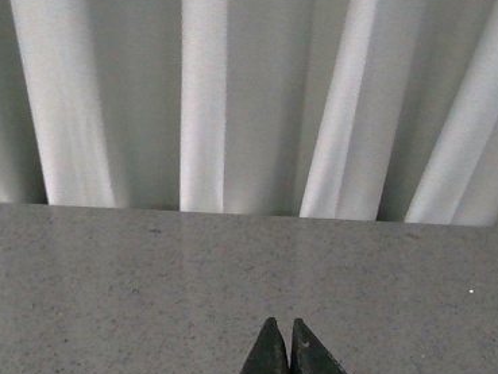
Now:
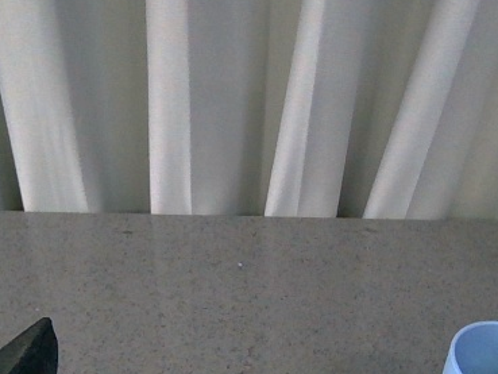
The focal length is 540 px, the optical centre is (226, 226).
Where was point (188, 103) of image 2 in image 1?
[224, 97]
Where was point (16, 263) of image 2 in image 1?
[40, 262]
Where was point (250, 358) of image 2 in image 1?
out of view
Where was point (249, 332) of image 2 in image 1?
hidden
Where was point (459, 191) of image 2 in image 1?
out of view
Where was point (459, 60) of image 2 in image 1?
out of view
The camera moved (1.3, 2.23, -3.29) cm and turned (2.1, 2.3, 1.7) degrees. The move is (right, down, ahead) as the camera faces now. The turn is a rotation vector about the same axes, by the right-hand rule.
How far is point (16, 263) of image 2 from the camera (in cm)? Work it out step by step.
Same point in image 1: (40, 262)
Lens distortion: small
With the camera's turn undone = (40, 262) rotated by (-2.1, -2.3, -1.7) degrees = (16, 289)
Disparity in y = 289 - 263 = 26 px
Pixels from centre = 289 - 226 = 63 px
Depth = (focal length × move down - pixels from centre × move ahead) / disparity = (540 × 2.23 - 63 × (-3.29)) / 26 = (1204.2 - (-207.27)) / 26 = 1411.47 / 26 = 54.3 cm
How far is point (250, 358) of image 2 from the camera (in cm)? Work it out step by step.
Same point in image 1: out of view, so can't triangulate
Depth by eye ≈ 44.7 cm
